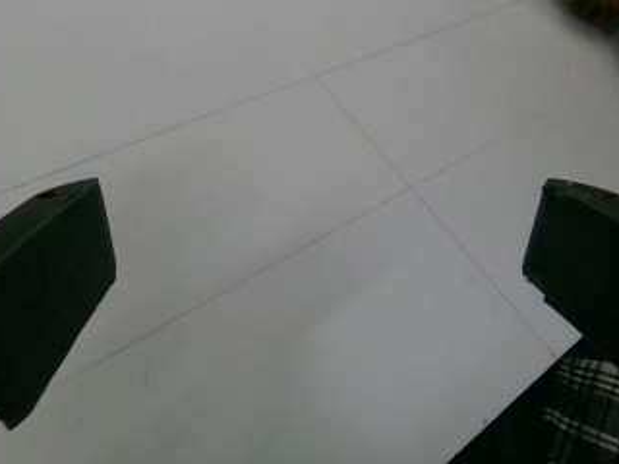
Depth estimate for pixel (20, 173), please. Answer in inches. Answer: 7.5
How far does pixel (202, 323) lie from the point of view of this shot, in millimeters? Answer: 176
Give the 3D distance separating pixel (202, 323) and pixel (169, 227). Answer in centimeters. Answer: 4.9
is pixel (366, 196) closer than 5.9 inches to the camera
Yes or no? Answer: no
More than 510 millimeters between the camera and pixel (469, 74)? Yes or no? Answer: no
